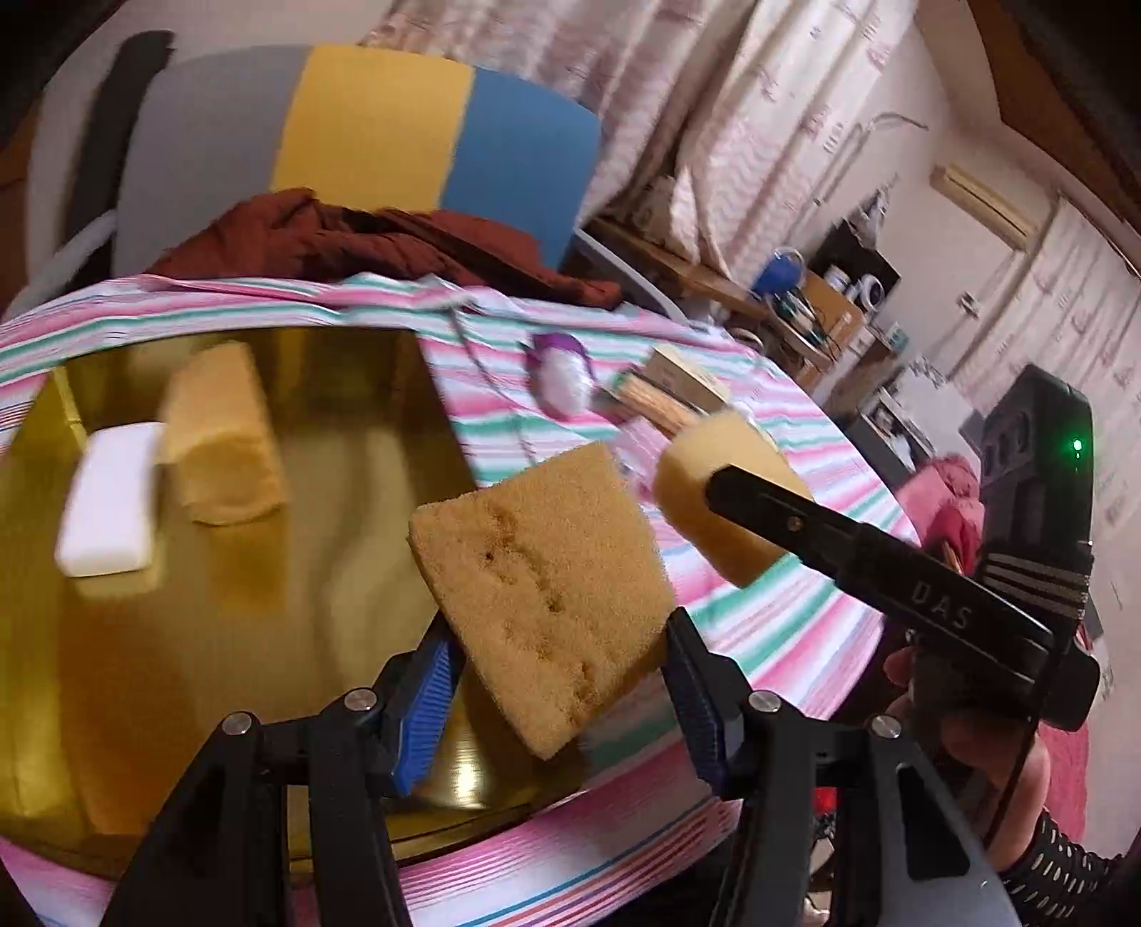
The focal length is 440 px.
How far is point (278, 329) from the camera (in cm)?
21.5
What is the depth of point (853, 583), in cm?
10.3
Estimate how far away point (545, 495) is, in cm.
12.0
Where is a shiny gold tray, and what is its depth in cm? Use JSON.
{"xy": [271, 616], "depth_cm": 16.4}
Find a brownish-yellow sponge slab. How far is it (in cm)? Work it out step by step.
Pixel: (544, 571)
Edge pixels: (498, 483), (618, 697)
Size in pixels = √((618 - 498)² + (697 - 483)²) = 245 px
Actual size ≈ 6.5 cm
Distance = focal length × actual size / size in pixels = 440 × 6.5 / 245 = 11.7 cm
